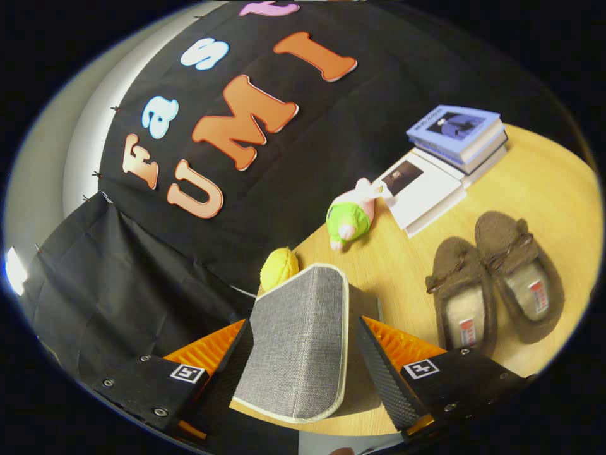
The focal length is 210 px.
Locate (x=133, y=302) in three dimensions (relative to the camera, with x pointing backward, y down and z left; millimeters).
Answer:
(-711, 418, 857)

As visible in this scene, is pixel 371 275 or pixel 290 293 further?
pixel 371 275

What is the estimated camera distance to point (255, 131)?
0.67 metres

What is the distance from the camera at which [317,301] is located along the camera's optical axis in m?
0.24

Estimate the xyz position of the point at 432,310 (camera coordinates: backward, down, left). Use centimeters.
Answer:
(-24.9, 14.4, -19.9)

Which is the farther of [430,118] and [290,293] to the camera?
[430,118]

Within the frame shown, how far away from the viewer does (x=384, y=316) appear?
315mm

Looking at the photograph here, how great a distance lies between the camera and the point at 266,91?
1.874ft

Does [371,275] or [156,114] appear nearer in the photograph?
[371,275]

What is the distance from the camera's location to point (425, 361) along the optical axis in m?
0.06

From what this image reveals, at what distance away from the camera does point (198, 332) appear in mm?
808

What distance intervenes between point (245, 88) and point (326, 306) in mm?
798

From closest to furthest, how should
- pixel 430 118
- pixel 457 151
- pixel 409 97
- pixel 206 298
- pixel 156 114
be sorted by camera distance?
1. pixel 457 151
2. pixel 430 118
3. pixel 409 97
4. pixel 156 114
5. pixel 206 298

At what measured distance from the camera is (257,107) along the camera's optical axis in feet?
2.01

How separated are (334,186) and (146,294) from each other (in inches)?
42.74

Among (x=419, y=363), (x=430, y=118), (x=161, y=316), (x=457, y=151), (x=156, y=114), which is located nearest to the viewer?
(x=419, y=363)

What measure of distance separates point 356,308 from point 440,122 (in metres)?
0.51

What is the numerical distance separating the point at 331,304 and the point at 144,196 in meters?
1.18

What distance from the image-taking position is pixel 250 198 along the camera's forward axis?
2.808ft

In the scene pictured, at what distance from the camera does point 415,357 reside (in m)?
0.08

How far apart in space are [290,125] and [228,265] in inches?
36.21

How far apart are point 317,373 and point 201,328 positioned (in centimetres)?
94.0

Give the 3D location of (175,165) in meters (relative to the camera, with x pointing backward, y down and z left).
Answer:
(-0.783, -0.334, 0.581)
